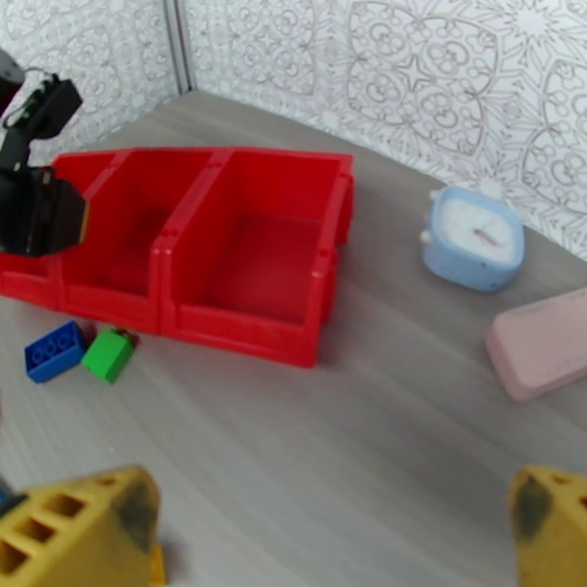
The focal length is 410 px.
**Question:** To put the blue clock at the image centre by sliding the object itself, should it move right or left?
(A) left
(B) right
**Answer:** A

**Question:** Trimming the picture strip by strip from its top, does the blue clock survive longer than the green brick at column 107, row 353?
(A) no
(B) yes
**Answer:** A

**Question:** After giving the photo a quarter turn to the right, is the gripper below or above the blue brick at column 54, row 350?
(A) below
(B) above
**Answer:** A

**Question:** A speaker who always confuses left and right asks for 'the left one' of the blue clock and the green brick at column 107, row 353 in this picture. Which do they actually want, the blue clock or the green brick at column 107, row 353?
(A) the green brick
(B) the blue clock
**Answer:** B

